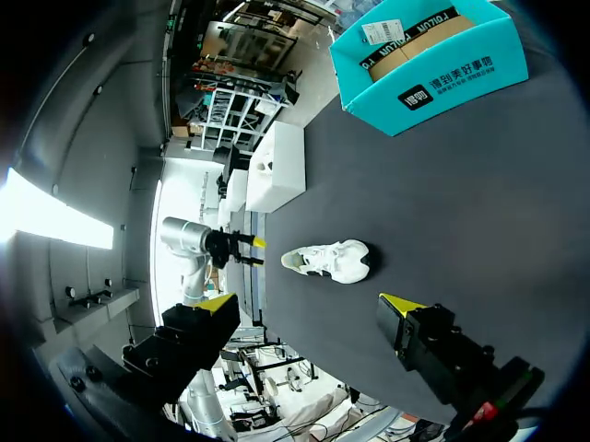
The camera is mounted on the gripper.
Determine whether the spot at (178, 150) is positioned at a distance of less than 2000 mm from the camera.
Answer: no
Determine whether the spot at (315, 81) is positioned at a distance of less than 5000 mm from the camera.
Answer: yes
Determine whether the spot at (338, 136) is positioned at a distance of less than 1000 mm from the camera.
Answer: yes
